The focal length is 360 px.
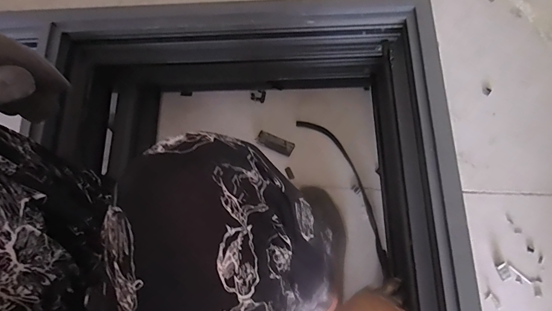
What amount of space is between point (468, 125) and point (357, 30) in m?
0.319

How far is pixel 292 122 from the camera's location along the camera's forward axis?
28.73 inches

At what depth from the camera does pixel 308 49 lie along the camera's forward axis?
2.028 feet

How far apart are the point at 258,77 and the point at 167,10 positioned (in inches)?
8.89

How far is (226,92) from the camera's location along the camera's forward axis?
30.46 inches

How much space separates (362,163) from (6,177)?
1.854 feet

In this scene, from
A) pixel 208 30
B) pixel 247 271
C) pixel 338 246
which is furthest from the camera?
pixel 338 246

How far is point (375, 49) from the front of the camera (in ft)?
1.990

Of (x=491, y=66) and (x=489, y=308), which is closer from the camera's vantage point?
(x=489, y=308)

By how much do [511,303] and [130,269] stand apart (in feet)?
2.215

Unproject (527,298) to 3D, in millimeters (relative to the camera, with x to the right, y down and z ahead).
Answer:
(444, 251, 619)

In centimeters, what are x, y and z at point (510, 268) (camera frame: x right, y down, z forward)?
(42.2, 20.3, 63.2)

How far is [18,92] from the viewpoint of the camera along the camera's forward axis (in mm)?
244

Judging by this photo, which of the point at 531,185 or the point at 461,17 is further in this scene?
the point at 461,17

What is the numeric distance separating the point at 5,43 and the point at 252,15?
377mm

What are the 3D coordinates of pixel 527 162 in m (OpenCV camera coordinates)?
(0.492, 0.013, 0.694)

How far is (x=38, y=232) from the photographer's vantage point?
28.9 cm

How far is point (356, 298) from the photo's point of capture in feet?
1.665

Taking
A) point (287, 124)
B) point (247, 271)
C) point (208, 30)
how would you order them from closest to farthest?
point (247, 271), point (208, 30), point (287, 124)

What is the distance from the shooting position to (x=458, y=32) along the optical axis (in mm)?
792

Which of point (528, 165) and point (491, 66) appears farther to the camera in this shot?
point (491, 66)

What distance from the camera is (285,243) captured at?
250 millimetres

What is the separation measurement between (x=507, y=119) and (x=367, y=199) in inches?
13.29
